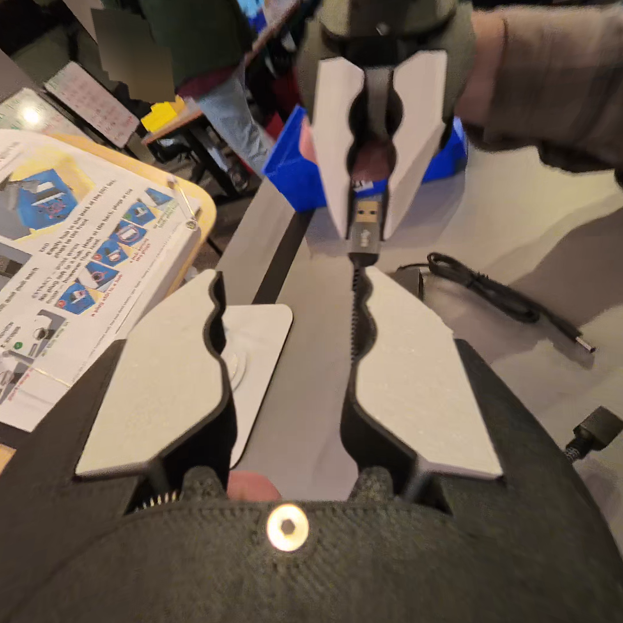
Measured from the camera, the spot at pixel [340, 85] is 175mm away.
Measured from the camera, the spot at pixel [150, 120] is 2294mm away.
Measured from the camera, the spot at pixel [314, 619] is 43mm away.
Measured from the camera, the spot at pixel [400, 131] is 165mm away.
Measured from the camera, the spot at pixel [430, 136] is 162mm away.
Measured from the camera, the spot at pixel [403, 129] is 165mm away.
